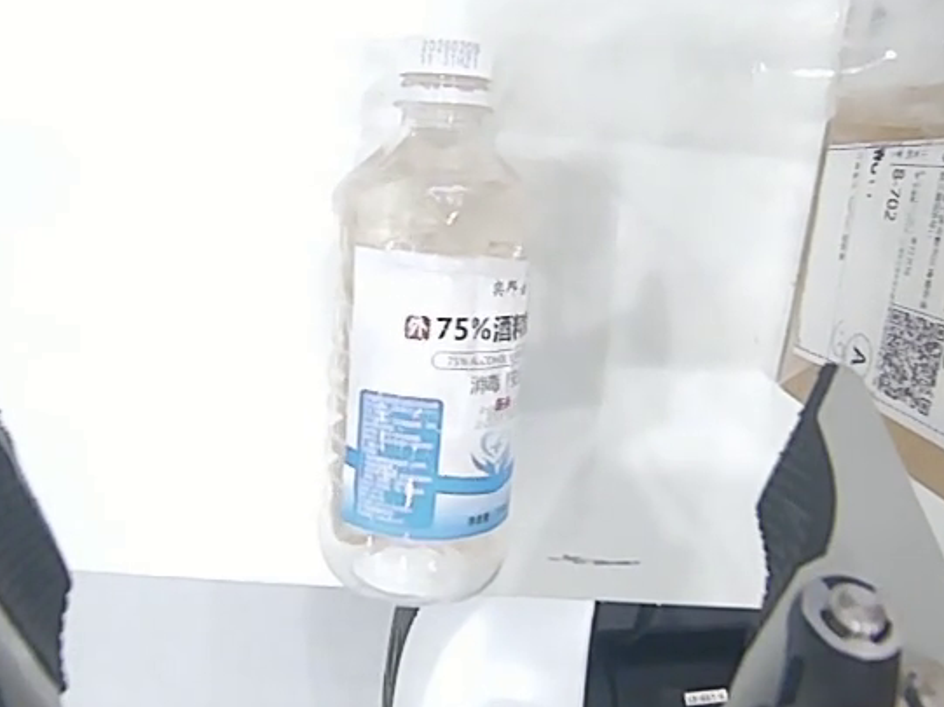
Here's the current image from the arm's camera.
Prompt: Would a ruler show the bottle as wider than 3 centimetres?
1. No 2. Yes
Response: 2

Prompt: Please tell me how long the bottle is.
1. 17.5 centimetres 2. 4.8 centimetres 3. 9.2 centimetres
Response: 1

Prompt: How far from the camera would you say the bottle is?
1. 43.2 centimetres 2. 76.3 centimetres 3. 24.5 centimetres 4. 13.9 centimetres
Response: 3

